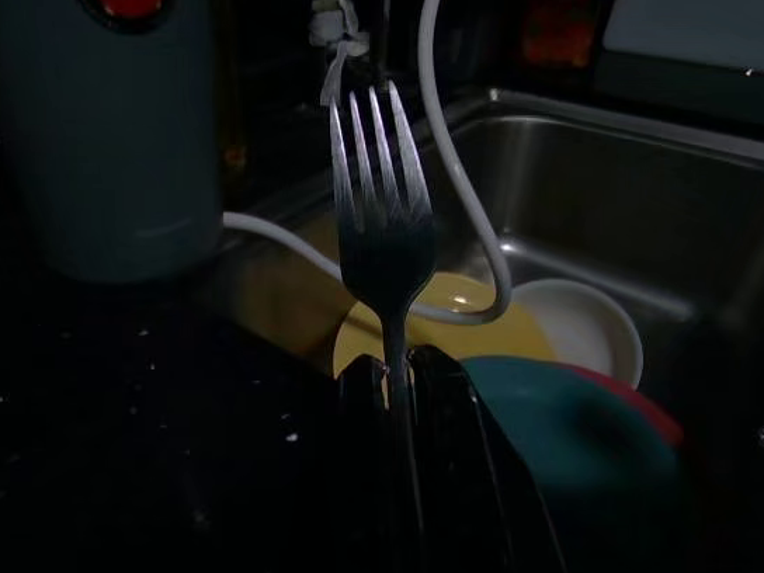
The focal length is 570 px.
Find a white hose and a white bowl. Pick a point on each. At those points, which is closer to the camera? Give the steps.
White hose: at (232, 221), depth ~ 38.4 cm
White bowl: at (591, 333), depth ~ 55.6 cm
Depths: 38.4 < 55.6
Closer to the camera: white hose
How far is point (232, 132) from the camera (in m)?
0.402
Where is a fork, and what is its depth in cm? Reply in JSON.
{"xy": [389, 250], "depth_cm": 12.1}
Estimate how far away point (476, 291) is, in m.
0.553
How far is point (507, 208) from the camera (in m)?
0.663
